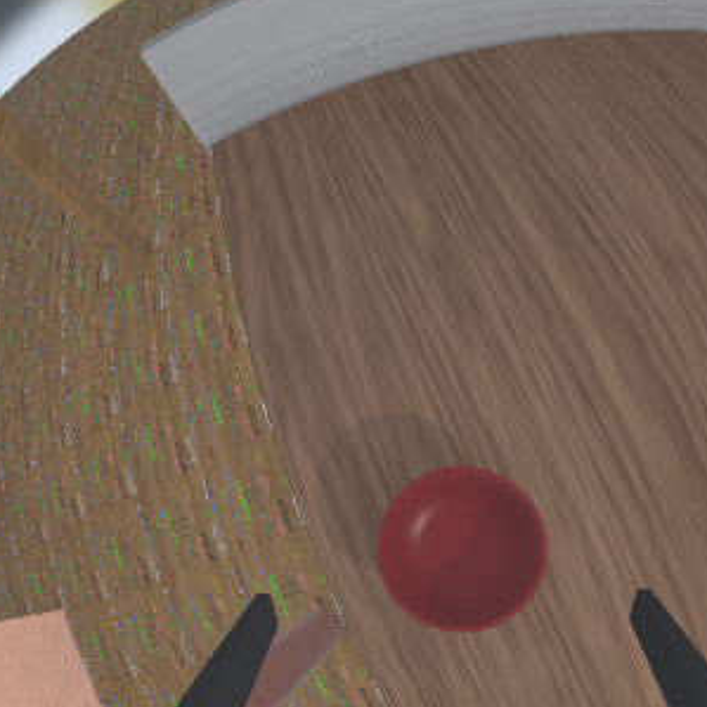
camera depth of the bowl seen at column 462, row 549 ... 21.0 centimetres
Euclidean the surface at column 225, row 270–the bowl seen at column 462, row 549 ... 114.1 centimetres
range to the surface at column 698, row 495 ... 18.5 centimetres
